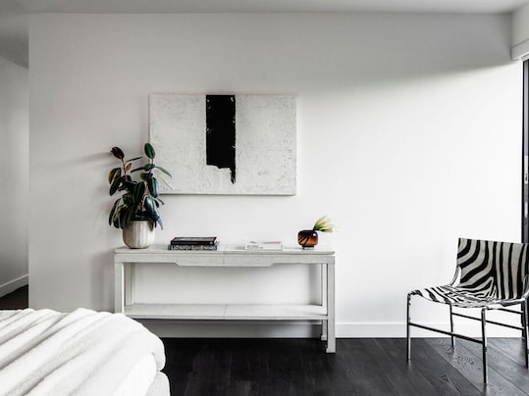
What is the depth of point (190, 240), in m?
3.623
